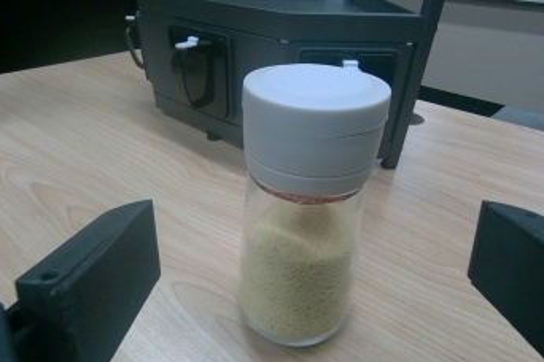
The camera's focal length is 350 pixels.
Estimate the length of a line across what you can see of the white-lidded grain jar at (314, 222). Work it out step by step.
Physical span ≈ 15.9 cm
Opposite edges: (312, 344), (317, 66)
Span in the image = √((317 − 312)² + (344 − 66)²) = 278 px
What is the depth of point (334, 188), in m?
0.15
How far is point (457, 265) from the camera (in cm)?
28.2
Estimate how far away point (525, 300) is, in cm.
7.9
